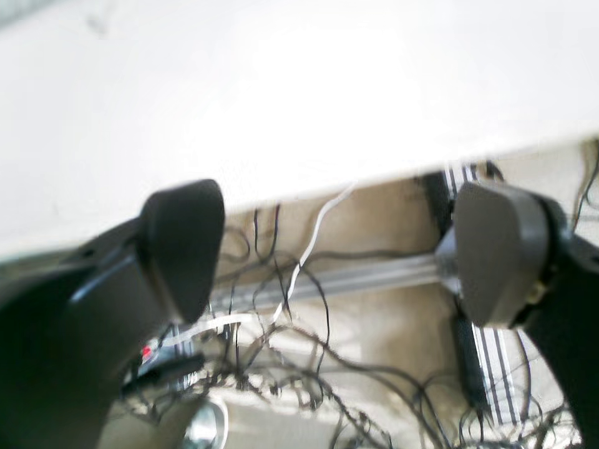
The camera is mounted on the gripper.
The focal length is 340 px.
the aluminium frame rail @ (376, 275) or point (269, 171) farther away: The aluminium frame rail @ (376, 275)
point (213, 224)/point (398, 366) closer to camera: Point (213, 224)
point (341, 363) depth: 33.6 in
